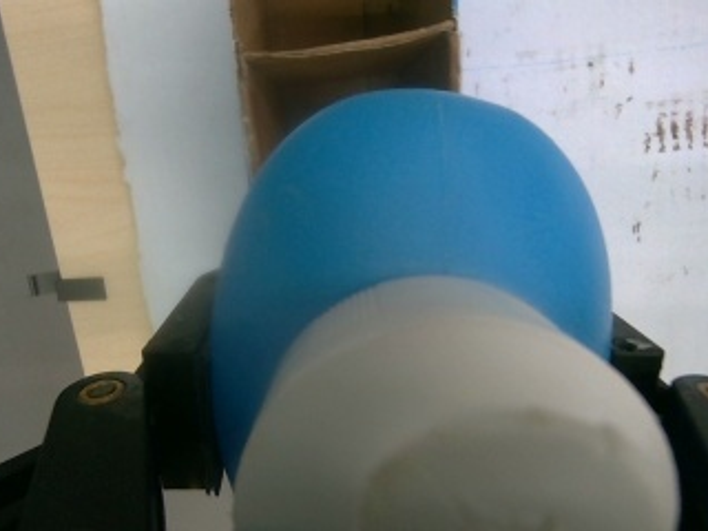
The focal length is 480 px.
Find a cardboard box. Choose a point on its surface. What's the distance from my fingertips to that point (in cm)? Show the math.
Where the fingertips would meet: pixel (370, 297), depth ≈ 11.4 cm
Cardboard box: pixel (324, 49), depth ≈ 21.4 cm
Ahead = object depth - fingertip depth = 21.4 - 11.4 = 10.0 cm
Right of the fingertips ≈ -1.2 cm
Down from the fingertips ≈ -10.4 cm
Distance = sqrt(ahead^2 + right^2 + down^2) = sqrt(10.0^2 + (-1.2)^2 + (-10.4)^2) = 14.5 cm
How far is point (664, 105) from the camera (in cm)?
37.1
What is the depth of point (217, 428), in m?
0.092
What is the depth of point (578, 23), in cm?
35.8
